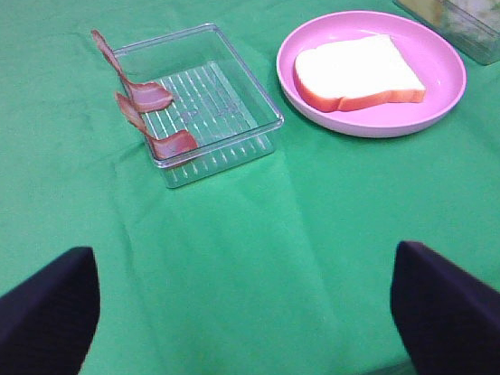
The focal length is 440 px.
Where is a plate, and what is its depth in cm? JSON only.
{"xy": [430, 56], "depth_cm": 54.3}
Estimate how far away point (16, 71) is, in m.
0.57
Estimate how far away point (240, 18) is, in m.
0.64
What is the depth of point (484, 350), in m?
0.08
